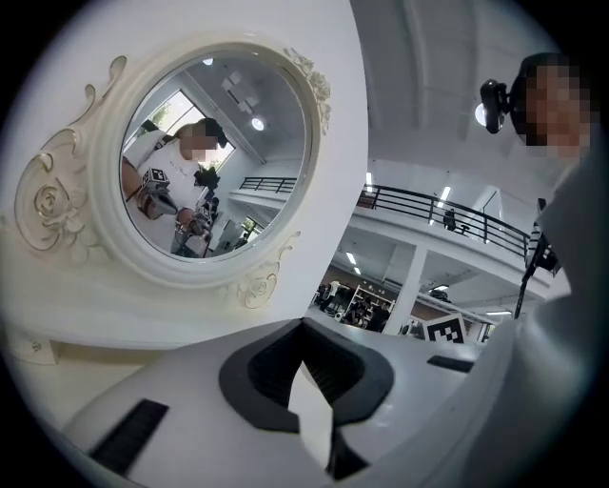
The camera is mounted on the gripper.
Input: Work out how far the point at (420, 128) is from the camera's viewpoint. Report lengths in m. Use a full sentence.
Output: Along the camera's viewing axis, the point at (420, 128) is 2.57 m out.
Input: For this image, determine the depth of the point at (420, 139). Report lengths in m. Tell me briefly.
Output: The point at (420, 139) is at a depth of 2.82 m.
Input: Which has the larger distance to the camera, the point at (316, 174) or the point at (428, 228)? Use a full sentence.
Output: For the point at (316, 174) versus the point at (428, 228), the deeper object is the point at (428, 228).
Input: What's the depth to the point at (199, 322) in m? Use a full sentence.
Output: From where the picture was taken, the point at (199, 322) is about 0.25 m away.
